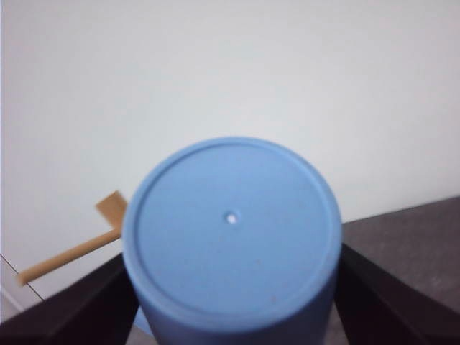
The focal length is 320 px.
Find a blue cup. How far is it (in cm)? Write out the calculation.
Location: (232, 233)
Opposite edges: (123, 241), (341, 241)
Apparent span = 341 - 123 = 218 px
Physical span ≈ 5.5 cm
Distance from the camera = focal length · physical span / apparent span = 320 · 5.5 / 218 = 8.1 cm
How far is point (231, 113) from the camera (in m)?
0.68
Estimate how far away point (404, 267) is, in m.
0.49
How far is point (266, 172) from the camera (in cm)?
9.4
